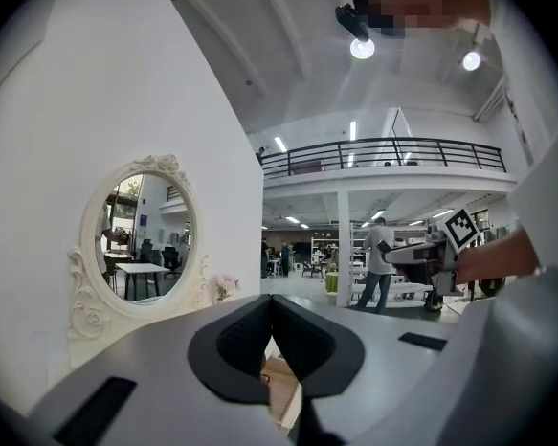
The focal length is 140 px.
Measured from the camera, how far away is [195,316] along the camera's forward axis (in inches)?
2.68

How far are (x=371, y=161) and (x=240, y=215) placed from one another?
348.4 centimetres

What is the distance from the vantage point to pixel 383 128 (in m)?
3.806

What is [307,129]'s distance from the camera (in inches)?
169.41

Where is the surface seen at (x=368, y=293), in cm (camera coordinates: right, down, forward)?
(158.6, 124.0, 221.0)

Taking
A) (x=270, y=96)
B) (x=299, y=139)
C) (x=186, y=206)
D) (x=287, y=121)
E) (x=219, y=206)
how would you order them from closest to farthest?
(x=186, y=206) < (x=219, y=206) < (x=270, y=96) < (x=287, y=121) < (x=299, y=139)

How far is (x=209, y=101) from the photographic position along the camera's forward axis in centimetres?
74.5

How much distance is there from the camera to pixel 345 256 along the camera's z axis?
274.4 cm

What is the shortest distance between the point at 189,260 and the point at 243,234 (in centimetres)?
50.9

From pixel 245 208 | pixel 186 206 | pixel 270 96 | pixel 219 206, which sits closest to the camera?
pixel 186 206

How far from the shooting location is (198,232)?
686 mm

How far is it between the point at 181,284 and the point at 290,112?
4876 mm

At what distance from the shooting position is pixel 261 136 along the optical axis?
15.081 feet

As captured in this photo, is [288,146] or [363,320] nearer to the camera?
[363,320]

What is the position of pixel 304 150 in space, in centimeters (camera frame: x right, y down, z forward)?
(67.5, -186.2, 349.6)

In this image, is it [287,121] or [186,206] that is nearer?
[186,206]

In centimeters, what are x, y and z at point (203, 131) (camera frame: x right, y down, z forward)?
(-44.3, -54.6, 71.5)

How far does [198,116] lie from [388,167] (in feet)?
11.161

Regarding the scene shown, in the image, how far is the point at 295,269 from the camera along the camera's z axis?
5294mm

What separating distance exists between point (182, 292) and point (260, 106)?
4818 millimetres

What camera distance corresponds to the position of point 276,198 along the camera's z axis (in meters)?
3.467

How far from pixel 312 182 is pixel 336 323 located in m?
3.226

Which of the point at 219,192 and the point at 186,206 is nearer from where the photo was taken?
the point at 186,206
